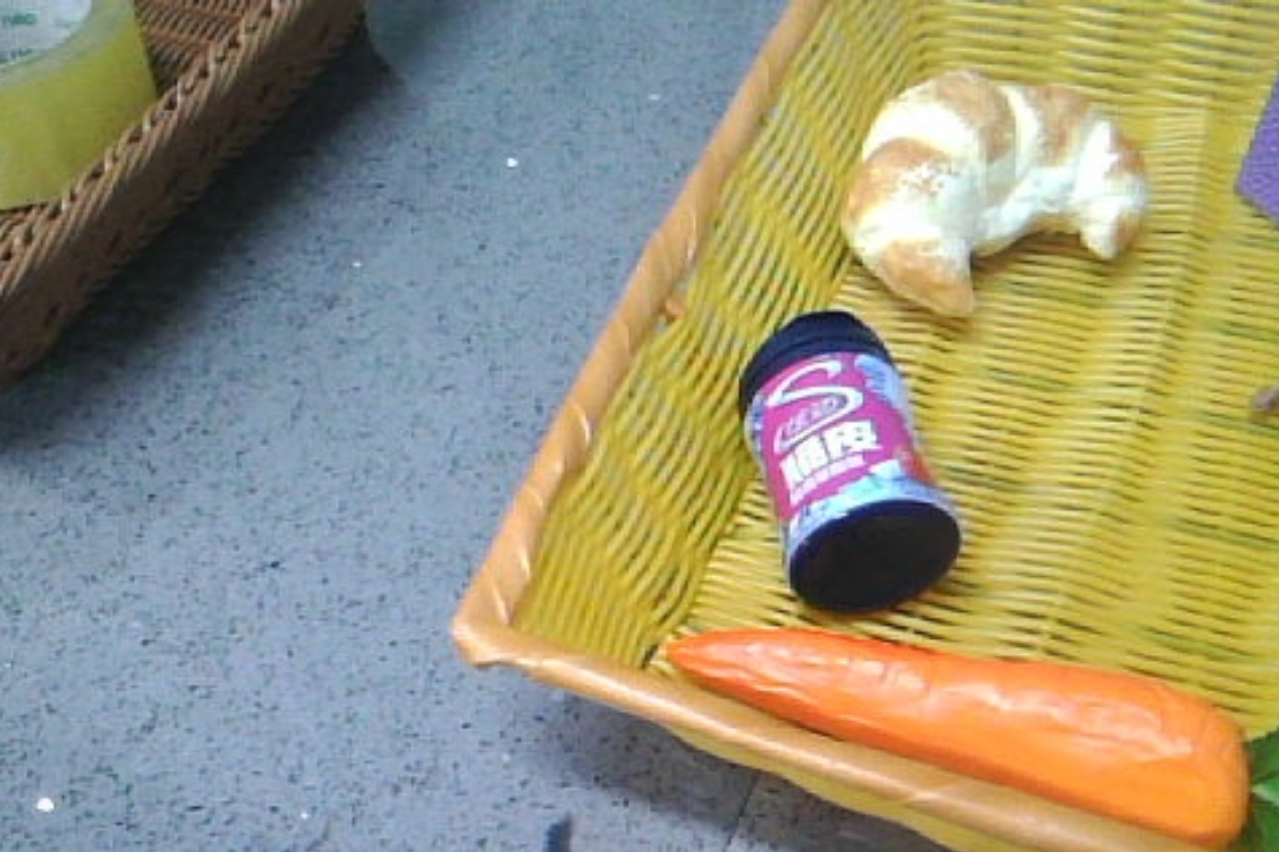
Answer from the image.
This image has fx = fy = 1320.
Length of the dark jar?
(A) 6 inches (B) 3 inches (C) 2 inches
=> (B) 3 inches
What is the distance between the camera and the dark jar?
(A) 14 inches (B) 5 inches (C) 8 inches
=> (A) 14 inches
Between the carrot and the pink label, which is at greater depth?
(A) the carrot (B) the pink label
=> (B) the pink label
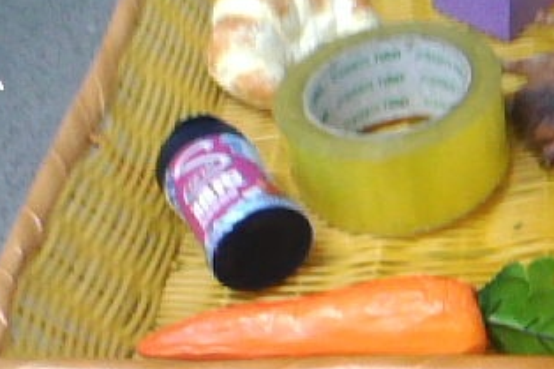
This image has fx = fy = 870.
What is the distance between the camera and the croissant located at (x=272, y=16)?
(A) 11 inches (B) 19 inches (C) 7 inches (D) 4 inches
=> (B) 19 inches
Between the green leaf located at (x=535, y=315) and the tape, which is at greater depth?
(A) the tape (B) the green leaf
=> (A) the tape
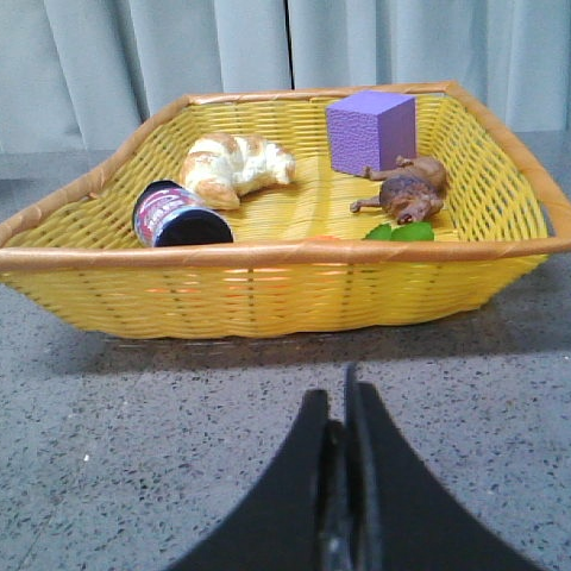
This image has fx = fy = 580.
What is the distance between the camera and the dark can?
(A) 29 inches (B) 13 inches (C) 6 inches
=> (B) 13 inches
Between the croissant located at (x=227, y=165) and the yellow basket, which is at greater depth?
(A) the yellow basket (B) the croissant
=> (B) the croissant
